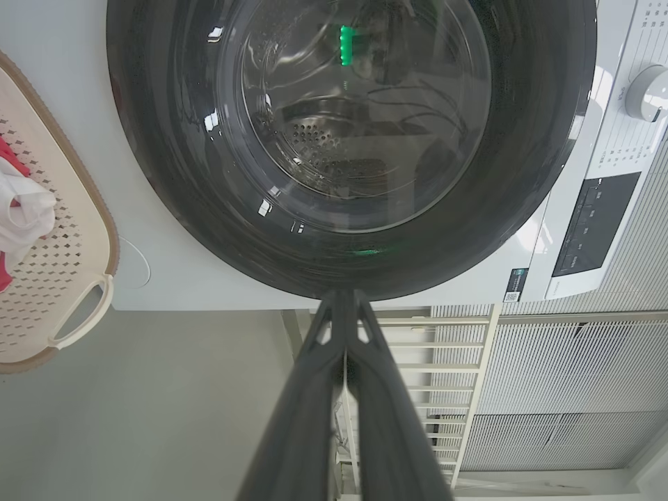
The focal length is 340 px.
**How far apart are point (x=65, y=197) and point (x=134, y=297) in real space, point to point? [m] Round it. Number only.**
0.20

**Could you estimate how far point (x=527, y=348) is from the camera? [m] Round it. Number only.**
1.77

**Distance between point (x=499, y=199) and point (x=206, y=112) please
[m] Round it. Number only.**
0.35

